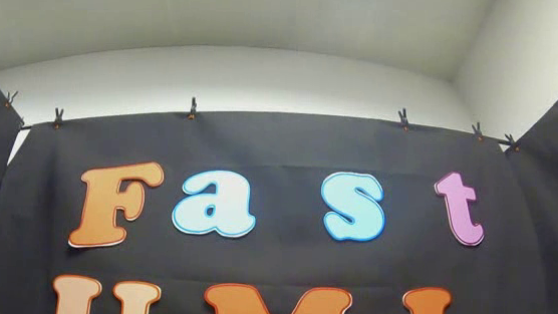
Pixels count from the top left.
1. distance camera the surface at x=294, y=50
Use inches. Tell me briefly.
From the lens, the surface at x=294, y=50 is about 105.6 in away.
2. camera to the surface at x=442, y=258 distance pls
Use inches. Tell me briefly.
The distance between the lens and the surface at x=442, y=258 is 29.0 in.
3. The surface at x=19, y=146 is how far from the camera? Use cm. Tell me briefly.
The z-distance from the camera to the surface at x=19, y=146 is 90.4 cm.
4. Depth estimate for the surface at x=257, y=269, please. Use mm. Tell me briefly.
The depth of the surface at x=257, y=269 is 685 mm.
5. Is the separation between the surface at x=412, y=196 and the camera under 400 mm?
nope
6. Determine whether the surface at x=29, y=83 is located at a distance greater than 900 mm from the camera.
yep
